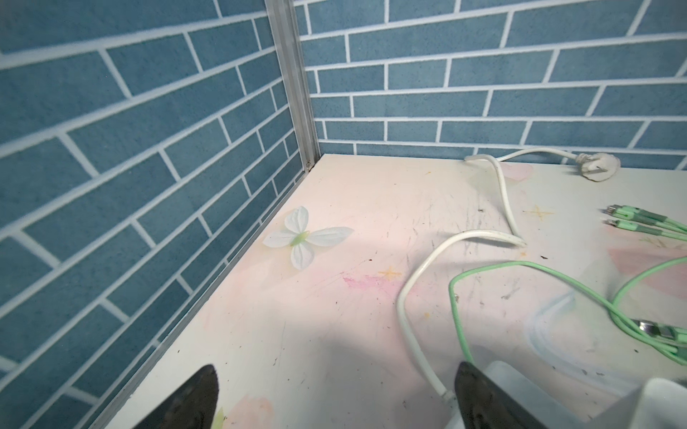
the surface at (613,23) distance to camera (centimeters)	27.7
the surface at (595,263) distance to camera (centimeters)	23.2
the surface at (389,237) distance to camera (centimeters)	29.7
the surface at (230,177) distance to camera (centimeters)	35.2
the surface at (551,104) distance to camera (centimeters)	33.9
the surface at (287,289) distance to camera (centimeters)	26.5
